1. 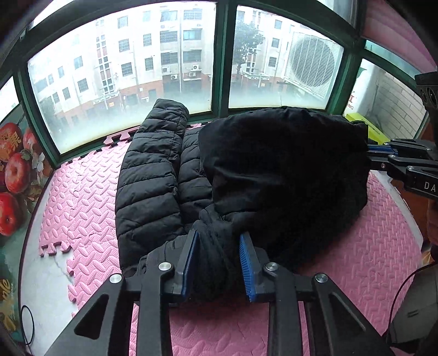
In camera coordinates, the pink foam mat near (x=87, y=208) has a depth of 25.8 centimeters.
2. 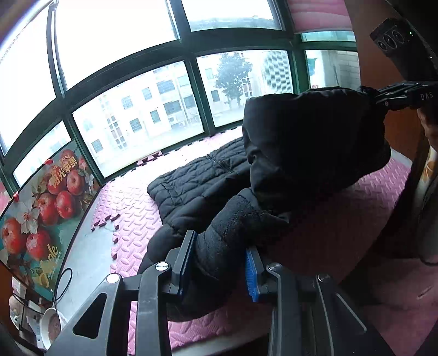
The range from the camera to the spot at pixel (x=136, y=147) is 80.5 centimeters.
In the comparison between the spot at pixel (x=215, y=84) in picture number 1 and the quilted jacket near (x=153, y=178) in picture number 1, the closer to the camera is the quilted jacket near (x=153, y=178) in picture number 1.
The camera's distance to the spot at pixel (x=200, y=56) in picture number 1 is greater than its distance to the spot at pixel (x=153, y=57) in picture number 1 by 5.3 centimeters.
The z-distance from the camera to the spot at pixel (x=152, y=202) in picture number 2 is 52.0 centimeters.
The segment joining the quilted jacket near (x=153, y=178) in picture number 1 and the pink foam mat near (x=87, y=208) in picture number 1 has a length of 16.8 centimeters.
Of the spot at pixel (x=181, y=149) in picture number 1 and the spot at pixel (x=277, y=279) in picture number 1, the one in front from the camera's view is the spot at pixel (x=277, y=279) in picture number 1.
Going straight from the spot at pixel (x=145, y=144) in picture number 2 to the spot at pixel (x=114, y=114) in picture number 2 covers 23.5 centimeters.
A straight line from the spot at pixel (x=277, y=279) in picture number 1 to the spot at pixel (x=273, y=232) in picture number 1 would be 7.4 centimeters long.
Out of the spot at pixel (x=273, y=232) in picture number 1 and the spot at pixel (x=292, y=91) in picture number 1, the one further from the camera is the spot at pixel (x=292, y=91) in picture number 1.
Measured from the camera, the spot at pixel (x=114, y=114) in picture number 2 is 66.1 centimeters away.
